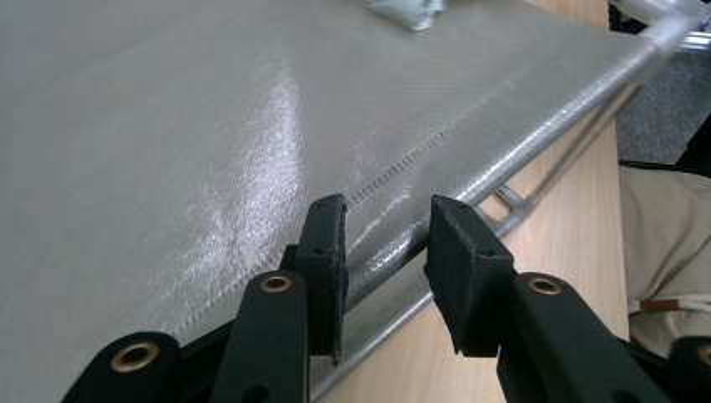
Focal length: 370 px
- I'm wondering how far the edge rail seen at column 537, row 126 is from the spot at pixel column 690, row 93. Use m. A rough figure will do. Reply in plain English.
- Measured point to point, the spot at pixel column 690, row 93 and the edge rail seen at column 537, row 126 are 1.36 meters apart.
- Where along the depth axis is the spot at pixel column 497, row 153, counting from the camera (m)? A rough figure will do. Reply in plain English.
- Relative to the camera, the spot at pixel column 497, row 153 sits at a depth of 0.14 meters.
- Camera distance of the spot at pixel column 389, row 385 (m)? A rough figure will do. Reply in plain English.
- From the lens, the spot at pixel column 389, row 385 is about 0.27 meters away.
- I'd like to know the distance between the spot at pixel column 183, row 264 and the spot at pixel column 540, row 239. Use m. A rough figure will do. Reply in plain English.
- distance from the spot at pixel column 183, row 264 to the spot at pixel column 540, row 239 is roughly 0.27 meters
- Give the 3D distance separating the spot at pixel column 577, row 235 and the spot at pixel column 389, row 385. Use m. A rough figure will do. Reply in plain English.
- The Euclidean distance from the spot at pixel column 577, row 235 to the spot at pixel column 389, row 385 measures 0.20 meters.
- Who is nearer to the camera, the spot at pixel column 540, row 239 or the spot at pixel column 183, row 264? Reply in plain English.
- Of the spot at pixel column 540, row 239 and the spot at pixel column 183, row 264, nearest the camera position is the spot at pixel column 183, row 264.
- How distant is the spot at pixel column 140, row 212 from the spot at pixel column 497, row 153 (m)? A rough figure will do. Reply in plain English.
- The actual distance between the spot at pixel column 497, row 153 and the spot at pixel column 140, row 212 is close to 0.17 meters.
